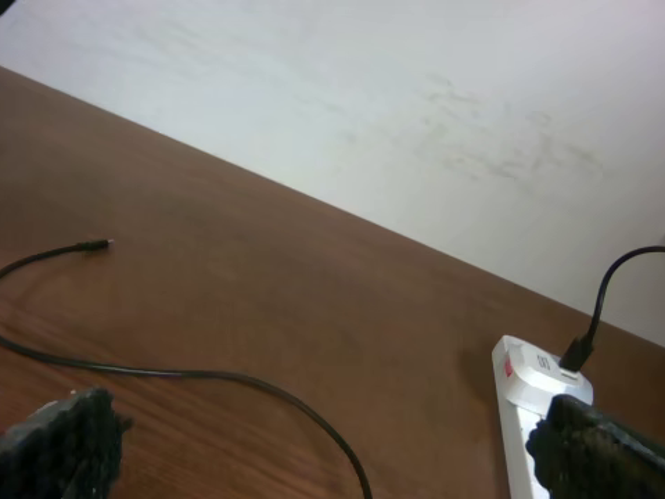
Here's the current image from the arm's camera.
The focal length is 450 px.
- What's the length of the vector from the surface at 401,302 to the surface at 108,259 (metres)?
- They're about 0.287 m apart.
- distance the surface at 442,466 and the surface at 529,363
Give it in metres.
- Somewhere around 0.110 m.
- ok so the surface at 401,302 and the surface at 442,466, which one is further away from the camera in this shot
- It's the surface at 401,302.
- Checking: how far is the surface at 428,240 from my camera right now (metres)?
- Estimated at 0.630 m.
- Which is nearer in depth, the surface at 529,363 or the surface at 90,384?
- The surface at 90,384, I think.
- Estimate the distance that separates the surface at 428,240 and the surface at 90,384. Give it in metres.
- I get 0.464 m.
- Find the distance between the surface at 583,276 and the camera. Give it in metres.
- Its depth is about 0.607 m.
